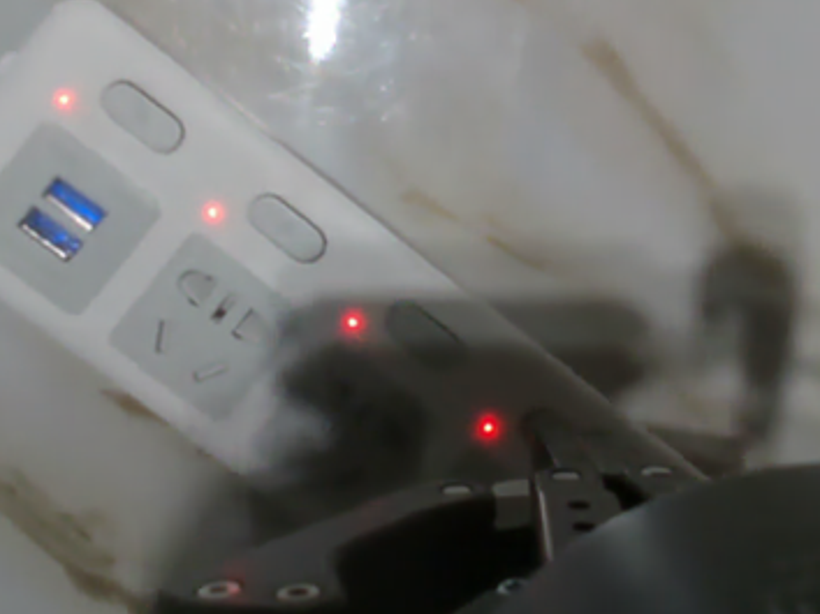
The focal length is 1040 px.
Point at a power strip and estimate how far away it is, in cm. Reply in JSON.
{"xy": [112, 195], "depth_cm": 24.5}
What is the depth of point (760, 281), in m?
0.289
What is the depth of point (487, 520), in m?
0.139
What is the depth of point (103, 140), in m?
0.244
